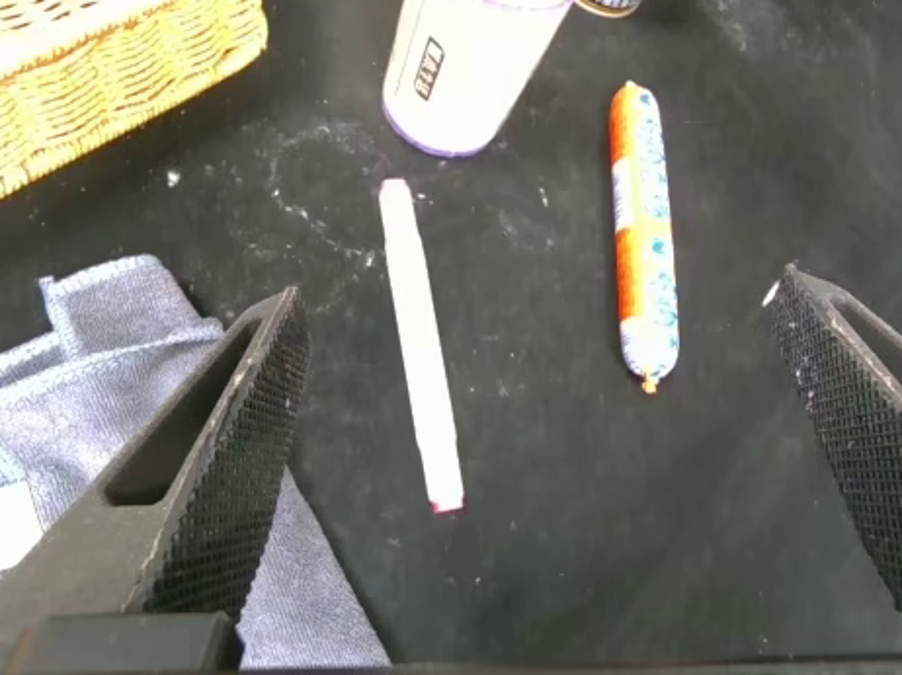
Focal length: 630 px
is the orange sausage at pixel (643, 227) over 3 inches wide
No.
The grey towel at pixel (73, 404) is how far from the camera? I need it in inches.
8.2 inches from the camera.
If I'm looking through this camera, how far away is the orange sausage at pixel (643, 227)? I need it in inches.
Approximately 12.6 inches.
